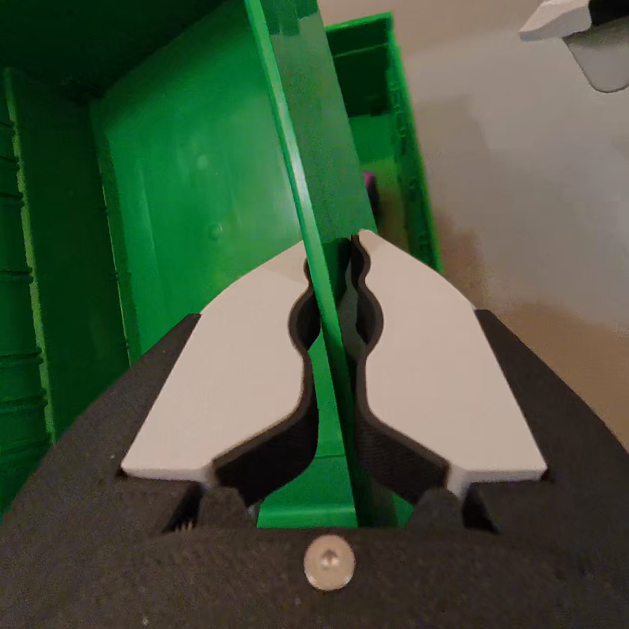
Of the spot at pixel x=614, y=553 and the empty green bin located at x=172, y=166, the one nearer the lens is the spot at pixel x=614, y=553.
As for the spot at pixel x=603, y=219 and the spot at pixel x=38, y=25, the farther away is the spot at pixel x=603, y=219.
From the viewpoint, the spot at pixel x=476, y=20 is farther than the spot at pixel x=443, y=400 by approximately 33.0 cm.
Relative to the camera, the spot at pixel x=265, y=279 sits at a depth of 10.7 cm.
The depth of the spot at pixel x=186, y=299 is 25.1 cm.
